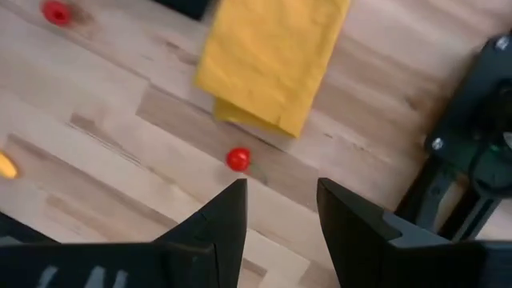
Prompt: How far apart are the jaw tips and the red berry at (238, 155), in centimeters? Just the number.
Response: 16.5

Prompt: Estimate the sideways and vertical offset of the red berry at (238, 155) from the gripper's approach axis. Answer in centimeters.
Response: left: 3.4; down: 5.0

